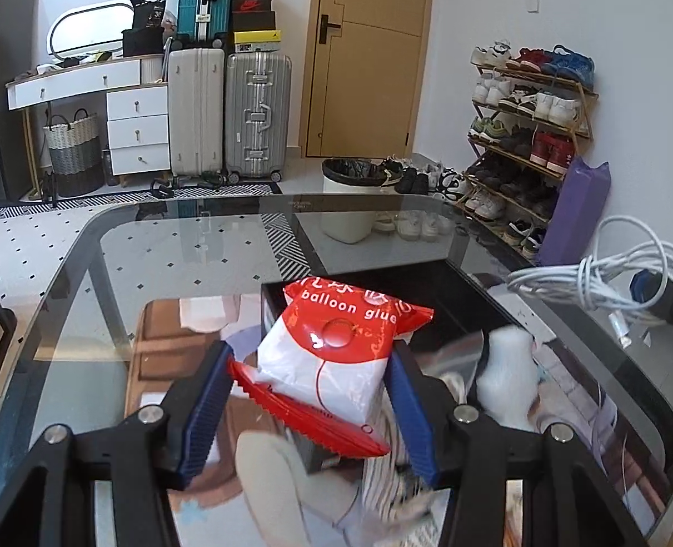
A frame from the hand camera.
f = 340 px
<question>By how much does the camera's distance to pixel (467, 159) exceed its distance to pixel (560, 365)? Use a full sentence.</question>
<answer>The depth offset of pixel (467, 159) relative to pixel (560, 365) is 1.79 meters.</answer>
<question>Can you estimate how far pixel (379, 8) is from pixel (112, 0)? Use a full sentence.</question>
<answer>The distance separating pixel (112, 0) and pixel (379, 8) is roughly 1.80 meters.</answer>
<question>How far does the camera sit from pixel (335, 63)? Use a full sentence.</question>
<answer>As far as I can tell, pixel (335, 63) is 2.05 meters from the camera.</answer>
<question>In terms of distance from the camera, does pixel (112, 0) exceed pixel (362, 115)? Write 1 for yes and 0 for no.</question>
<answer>0</answer>
